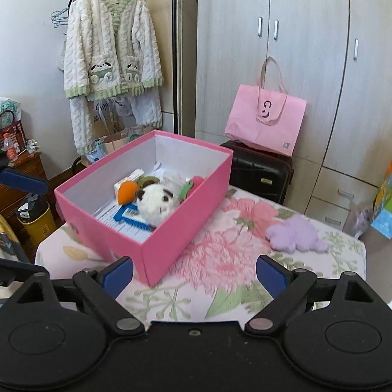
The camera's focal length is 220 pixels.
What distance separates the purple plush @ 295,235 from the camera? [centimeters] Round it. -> Approx. 37 centimeters.
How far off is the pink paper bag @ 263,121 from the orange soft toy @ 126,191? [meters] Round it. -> Approx. 0.71 meters.
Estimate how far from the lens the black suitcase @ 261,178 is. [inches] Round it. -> Approx. 37 inches.
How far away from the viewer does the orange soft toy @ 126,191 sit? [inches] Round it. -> Approx. 17 inches.
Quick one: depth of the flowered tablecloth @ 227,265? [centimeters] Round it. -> Approx. 36 centimeters.
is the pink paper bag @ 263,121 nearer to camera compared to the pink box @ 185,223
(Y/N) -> N.
